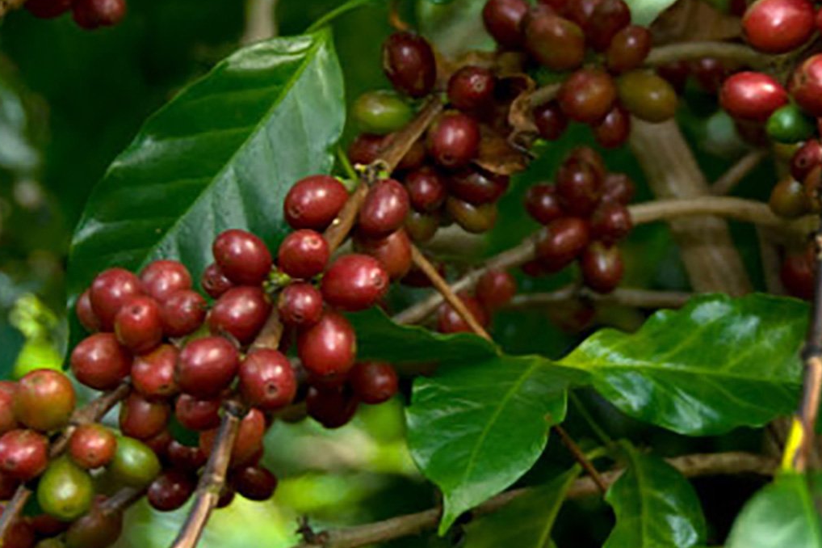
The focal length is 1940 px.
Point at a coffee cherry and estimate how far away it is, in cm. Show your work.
Position in the image: (778, 22)
Edges: (744, 35), (812, 10)
Size in pixels = √((812 - 744)² + (35 - 10)²) = 72 px
True size ≈ 1.6 cm
Distance from the camera = focal length × true size / size in pixels = 1940 × 1.6 / 72 = 43.1 cm
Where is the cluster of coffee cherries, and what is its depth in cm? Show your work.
Position in the image: (581, 221)
Edges: (582, 145), (584, 284)
Size in pixels = √((584 - 582)² + (284 - 145)²) = 139 px
True size ≈ 3.8 cm
Distance from the camera = focal length × true size / size in pixels = 1940 × 3.8 / 139 = 53.0 cm
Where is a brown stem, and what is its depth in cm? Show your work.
Position in the image: (636, 215)
Edges: (393, 319), (762, 203)
Size in pixels = √((762 - 393)² + (319 - 203)²) = 387 px
True size ≈ 10.7 cm
Distance from the camera = focal length × true size / size in pixels = 1940 × 10.7 / 387 = 53.6 cm
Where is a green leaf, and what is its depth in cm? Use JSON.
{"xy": [718, 365], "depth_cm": 45.8}
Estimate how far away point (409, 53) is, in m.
0.48
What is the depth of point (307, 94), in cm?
47.7
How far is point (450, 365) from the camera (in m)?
0.46
